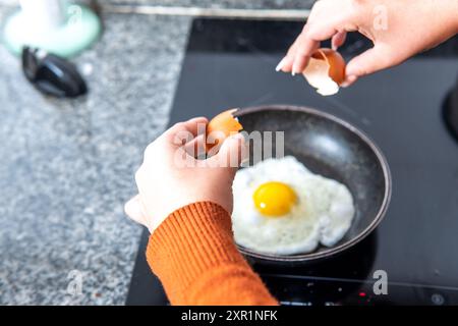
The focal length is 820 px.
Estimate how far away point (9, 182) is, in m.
1.021
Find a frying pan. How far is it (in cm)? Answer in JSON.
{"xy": [330, 162], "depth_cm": 104.6}
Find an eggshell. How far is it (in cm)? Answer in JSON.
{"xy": [326, 71], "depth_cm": 95.5}
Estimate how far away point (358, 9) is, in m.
0.884
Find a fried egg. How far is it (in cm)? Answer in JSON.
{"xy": [288, 208], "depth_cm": 97.0}
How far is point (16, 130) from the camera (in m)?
1.082
